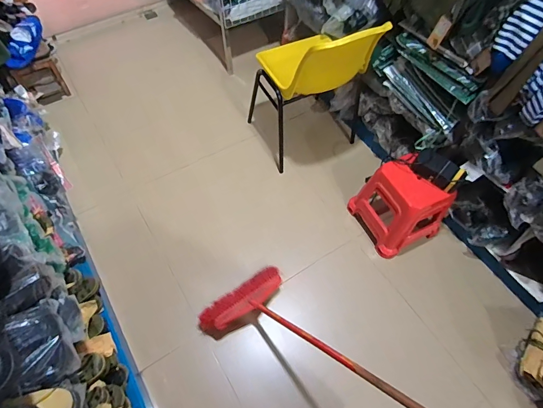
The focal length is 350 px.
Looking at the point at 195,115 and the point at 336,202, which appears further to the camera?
the point at 195,115

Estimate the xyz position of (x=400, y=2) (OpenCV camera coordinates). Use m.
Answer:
(0.512, -0.797, 1.383)

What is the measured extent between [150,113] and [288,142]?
0.883m

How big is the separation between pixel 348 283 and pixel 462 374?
0.550 meters

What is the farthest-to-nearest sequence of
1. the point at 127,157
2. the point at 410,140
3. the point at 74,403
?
the point at 127,157 → the point at 410,140 → the point at 74,403

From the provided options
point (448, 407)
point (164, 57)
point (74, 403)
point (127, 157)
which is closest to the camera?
point (74, 403)

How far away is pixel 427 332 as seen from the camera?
4.763 ft

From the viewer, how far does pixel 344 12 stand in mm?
1656

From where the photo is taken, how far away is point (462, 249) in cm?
167.1

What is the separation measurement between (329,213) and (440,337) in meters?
0.720

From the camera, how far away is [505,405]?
1.311m

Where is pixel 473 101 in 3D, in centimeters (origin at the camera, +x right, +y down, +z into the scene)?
(71.6, -36.3, 123.4)

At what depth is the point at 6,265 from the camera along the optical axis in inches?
30.80

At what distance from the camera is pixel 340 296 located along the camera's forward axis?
1.557 m

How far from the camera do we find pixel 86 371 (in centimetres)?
102.5

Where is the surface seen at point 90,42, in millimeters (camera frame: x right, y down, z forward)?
(-1234, -1105, 2381)

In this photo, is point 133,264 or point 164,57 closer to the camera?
point 133,264

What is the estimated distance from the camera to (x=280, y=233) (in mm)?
1689

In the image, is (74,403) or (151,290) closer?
(74,403)

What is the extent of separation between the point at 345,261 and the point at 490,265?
68.3cm

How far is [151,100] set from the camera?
2.179 metres

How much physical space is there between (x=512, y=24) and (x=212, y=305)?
55.44 inches

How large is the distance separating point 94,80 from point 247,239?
1.485m
